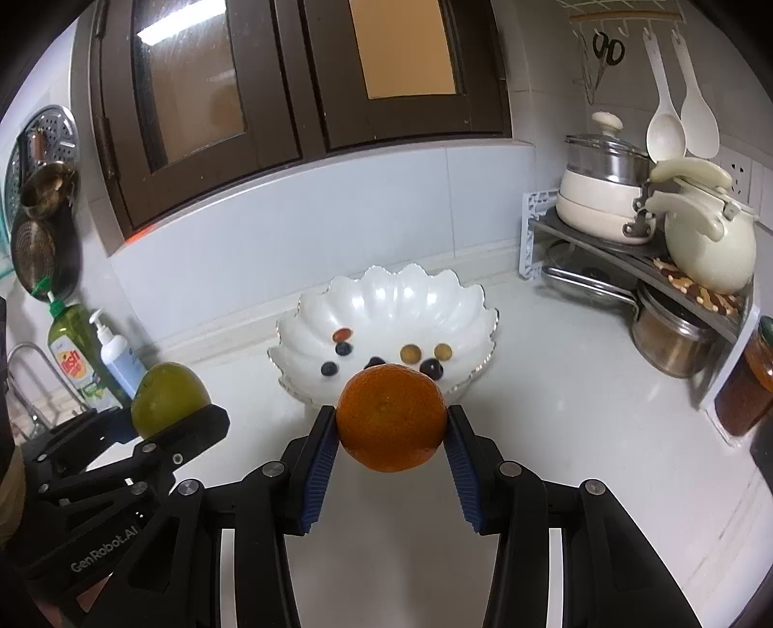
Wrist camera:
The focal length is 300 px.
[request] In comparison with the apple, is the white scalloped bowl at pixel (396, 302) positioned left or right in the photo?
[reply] right
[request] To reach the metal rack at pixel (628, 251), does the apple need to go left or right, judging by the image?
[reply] right
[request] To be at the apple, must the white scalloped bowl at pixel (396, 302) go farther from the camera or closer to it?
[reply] closer
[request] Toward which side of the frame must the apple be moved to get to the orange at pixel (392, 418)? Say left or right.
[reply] right
